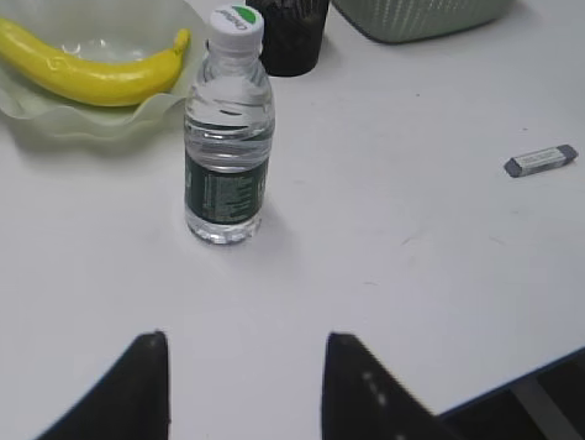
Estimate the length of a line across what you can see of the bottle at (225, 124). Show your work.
Physical size: about 5.7 cm
Endpoints: (184, 124), (274, 124)
Size in the image = 274 - 184 = 90 px
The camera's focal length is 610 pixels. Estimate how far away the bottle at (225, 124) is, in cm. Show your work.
Depth = focal length * physical size / size in the image = 610 * 5.7 / 90 = 38.6 cm
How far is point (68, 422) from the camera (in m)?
0.09
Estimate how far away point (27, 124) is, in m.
0.48
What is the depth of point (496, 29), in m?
0.67
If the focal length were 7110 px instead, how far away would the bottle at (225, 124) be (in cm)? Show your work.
Depth = focal length * physical size / size in the image = 7110 * 5.7 / 90 = 450.3 cm
